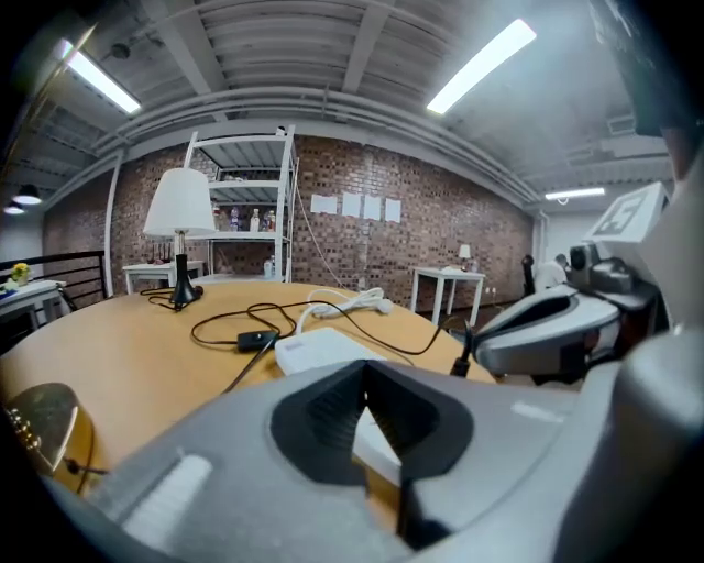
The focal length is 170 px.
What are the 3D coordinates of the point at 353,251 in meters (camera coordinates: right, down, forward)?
(-0.035, -0.319, 1.868)

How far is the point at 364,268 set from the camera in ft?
6.36

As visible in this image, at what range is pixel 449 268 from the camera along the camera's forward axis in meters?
1.94

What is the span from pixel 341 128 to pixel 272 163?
0.95m

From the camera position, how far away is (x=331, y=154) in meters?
1.61

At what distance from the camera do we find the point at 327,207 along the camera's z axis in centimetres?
171.0

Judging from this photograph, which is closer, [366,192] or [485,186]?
[366,192]

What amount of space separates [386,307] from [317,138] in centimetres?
211.4

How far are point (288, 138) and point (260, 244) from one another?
1.05 metres

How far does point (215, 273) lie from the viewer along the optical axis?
1.47 meters

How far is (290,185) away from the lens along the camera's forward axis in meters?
1.54

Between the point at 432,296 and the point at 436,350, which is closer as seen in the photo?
the point at 436,350

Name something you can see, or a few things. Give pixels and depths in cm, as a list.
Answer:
- strip (319,350): 17.7 cm

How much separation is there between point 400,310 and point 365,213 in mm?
1642

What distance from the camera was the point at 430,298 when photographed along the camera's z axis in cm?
226.4

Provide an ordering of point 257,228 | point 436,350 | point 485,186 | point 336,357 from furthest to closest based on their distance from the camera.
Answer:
1. point 485,186
2. point 257,228
3. point 436,350
4. point 336,357

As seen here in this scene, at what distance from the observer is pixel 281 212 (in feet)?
3.66

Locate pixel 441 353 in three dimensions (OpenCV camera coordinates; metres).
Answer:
(0.131, 0.115, 0.225)
